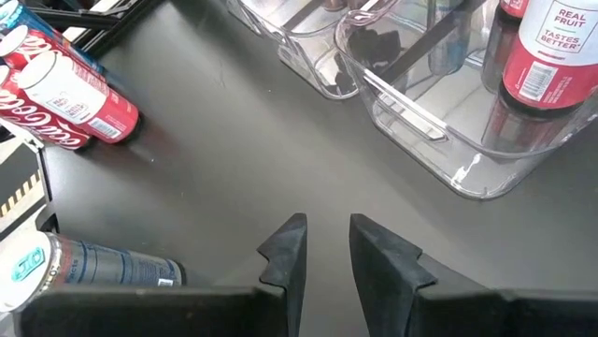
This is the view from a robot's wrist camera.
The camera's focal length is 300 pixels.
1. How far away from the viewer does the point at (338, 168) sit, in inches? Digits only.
12
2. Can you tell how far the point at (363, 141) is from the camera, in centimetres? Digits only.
31
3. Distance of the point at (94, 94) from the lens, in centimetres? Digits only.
38
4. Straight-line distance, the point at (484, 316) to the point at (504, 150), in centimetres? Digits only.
27
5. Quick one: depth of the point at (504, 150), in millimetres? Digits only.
257
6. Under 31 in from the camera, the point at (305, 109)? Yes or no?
yes
